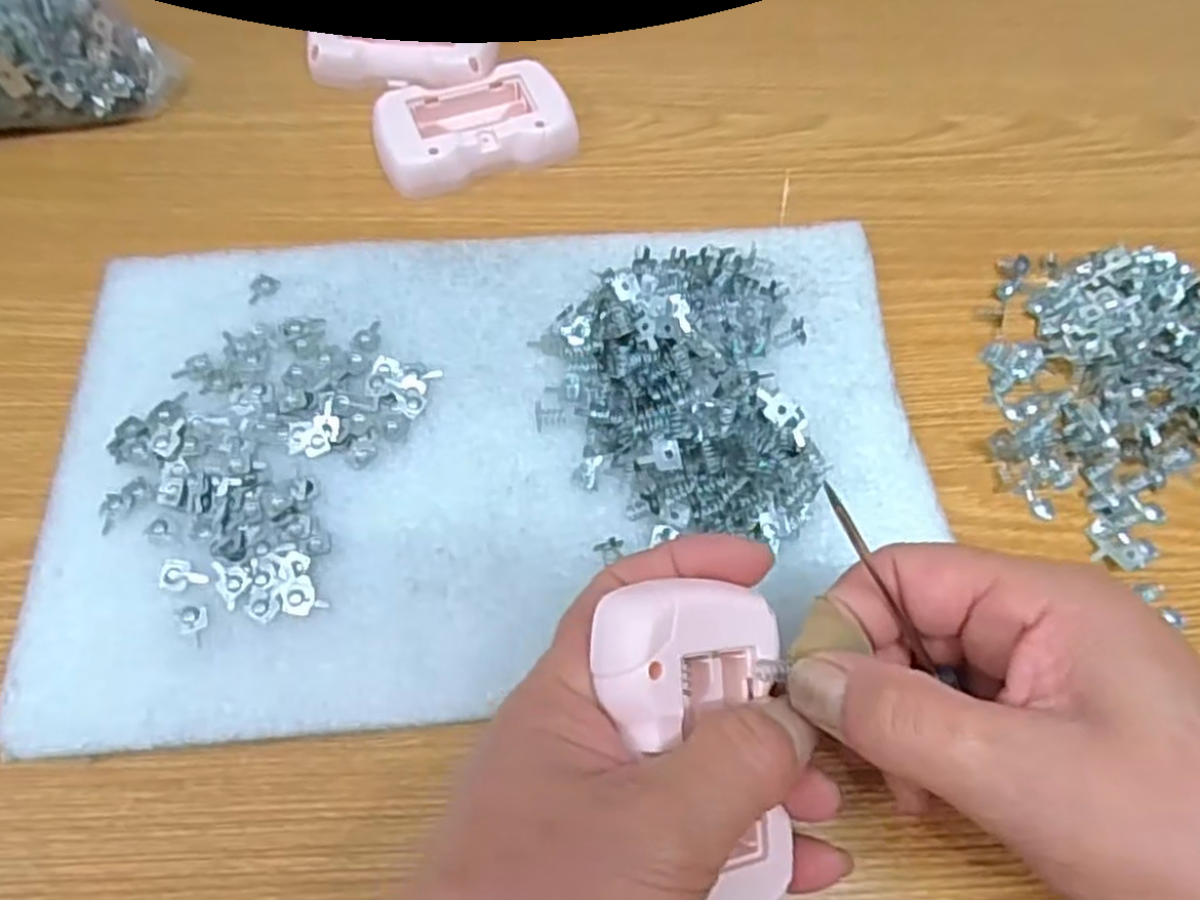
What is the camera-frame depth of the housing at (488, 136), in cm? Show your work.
Edge pixels: (376, 152), (572, 106)
Physical size parallel to the image plane ≈ 9.0 cm
Apparent size = √((572 − 376)² + (152 − 106)²) = 201 px
Focal length ≈ 810 px
Depth = focal length × physical size ÷ apparent size = 810 × 9.0 ÷ 201 = 36.3 cm
